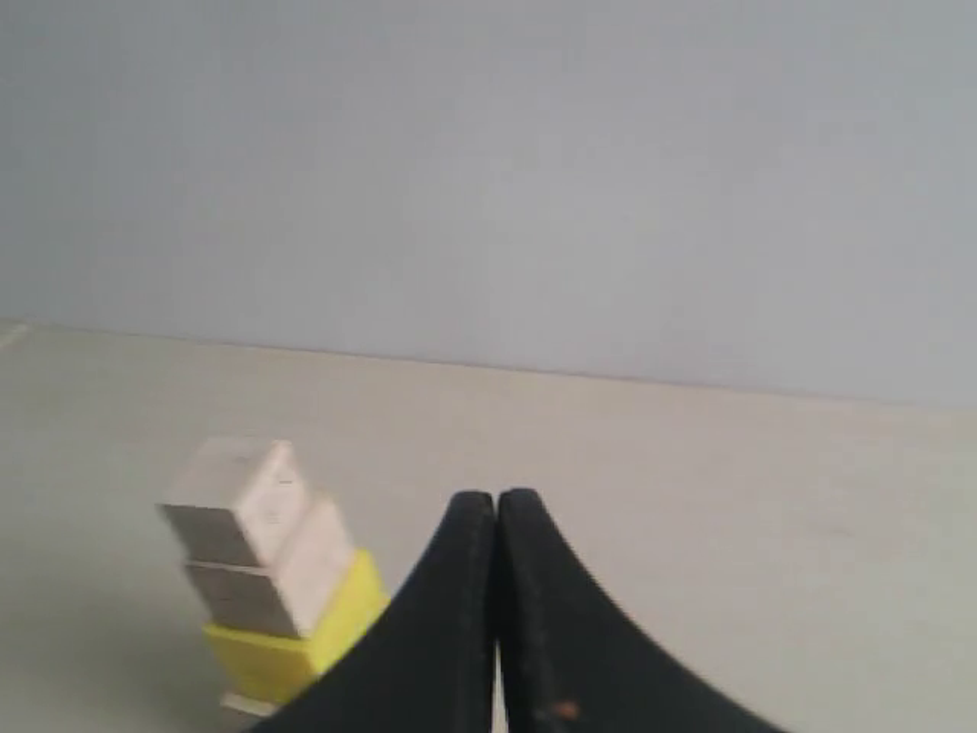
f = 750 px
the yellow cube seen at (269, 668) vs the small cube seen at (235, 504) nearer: small cube
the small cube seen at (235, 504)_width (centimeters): 6
